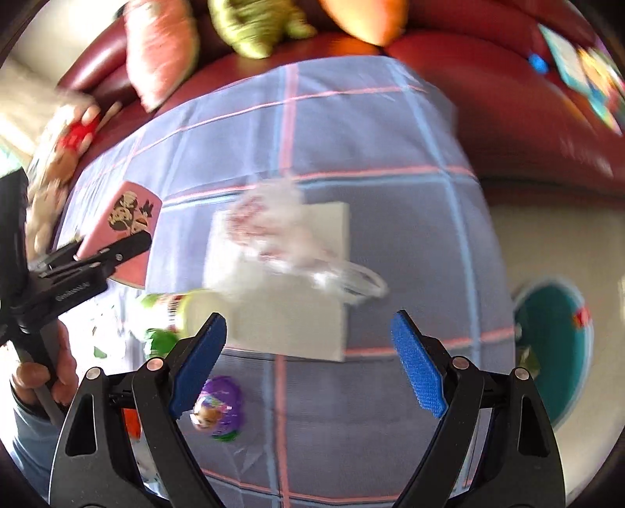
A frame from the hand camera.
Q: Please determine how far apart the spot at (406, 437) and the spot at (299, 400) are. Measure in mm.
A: 95
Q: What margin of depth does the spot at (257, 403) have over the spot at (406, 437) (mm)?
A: 34
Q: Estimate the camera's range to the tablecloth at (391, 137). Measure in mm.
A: 230
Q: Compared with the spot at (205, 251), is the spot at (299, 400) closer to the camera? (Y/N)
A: Y
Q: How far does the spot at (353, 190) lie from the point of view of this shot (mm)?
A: 217
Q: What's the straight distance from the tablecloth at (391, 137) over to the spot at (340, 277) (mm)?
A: 167
